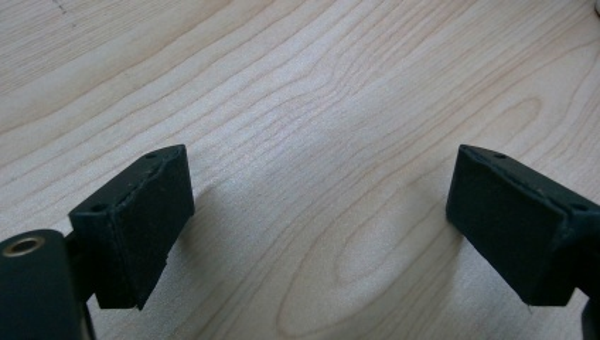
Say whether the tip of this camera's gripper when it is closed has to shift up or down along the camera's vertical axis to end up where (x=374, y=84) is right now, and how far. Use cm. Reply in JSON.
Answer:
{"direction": "up", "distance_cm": 3.6}

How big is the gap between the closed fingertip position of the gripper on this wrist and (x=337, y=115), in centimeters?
2.3

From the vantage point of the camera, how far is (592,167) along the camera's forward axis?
0.107 meters

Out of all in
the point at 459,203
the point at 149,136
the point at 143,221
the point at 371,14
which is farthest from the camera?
the point at 371,14

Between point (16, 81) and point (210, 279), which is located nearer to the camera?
point (210, 279)

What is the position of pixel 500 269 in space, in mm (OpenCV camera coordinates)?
(48, 24, 73)

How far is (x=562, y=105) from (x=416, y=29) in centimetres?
6.4

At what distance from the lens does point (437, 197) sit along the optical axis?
10.2cm

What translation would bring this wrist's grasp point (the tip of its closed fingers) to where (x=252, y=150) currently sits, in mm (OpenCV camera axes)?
(-27, -9, -4)

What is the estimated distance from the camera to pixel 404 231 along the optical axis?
0.098 metres

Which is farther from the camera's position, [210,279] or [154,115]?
[154,115]

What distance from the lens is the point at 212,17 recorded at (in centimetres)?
13.3

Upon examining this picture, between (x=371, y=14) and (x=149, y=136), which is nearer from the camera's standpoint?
(x=149, y=136)

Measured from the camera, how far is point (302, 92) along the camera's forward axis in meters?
0.118

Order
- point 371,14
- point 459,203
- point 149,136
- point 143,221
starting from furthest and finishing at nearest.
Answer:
point 371,14
point 149,136
point 459,203
point 143,221

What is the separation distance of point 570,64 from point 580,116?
0.087 ft

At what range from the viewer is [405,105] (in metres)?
0.117

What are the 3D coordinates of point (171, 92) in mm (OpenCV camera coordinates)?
(-49, -30, 117)

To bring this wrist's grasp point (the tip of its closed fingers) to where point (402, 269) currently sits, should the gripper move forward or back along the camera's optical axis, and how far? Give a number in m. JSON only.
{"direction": "back", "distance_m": 0.018}

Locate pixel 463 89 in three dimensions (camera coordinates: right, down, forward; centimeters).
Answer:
(6.4, -3.2, 12.0)

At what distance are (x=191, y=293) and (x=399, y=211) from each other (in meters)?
0.069

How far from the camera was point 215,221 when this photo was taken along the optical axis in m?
0.098

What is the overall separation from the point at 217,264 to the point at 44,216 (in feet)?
0.192

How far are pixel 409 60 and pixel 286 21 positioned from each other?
55mm

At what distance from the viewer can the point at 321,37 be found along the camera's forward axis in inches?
5.08

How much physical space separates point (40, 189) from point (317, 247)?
0.306 feet

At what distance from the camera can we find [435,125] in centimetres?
11.3
